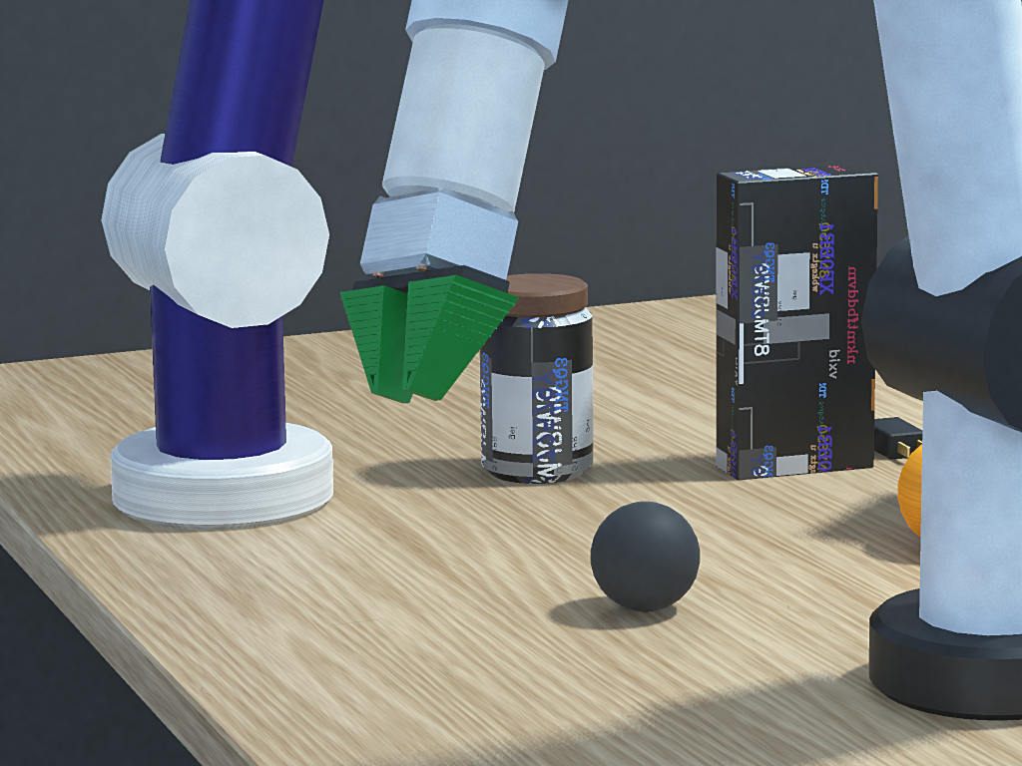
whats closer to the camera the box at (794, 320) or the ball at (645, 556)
The ball is the nearer one.
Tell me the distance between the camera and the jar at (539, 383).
I'd say 1.82 meters.
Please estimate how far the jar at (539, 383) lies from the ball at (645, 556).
Roughly 0.28 meters.
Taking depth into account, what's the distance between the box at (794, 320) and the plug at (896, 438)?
Straight line: 0.11 meters.
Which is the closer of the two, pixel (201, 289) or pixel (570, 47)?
Pixel (201, 289) is closest.
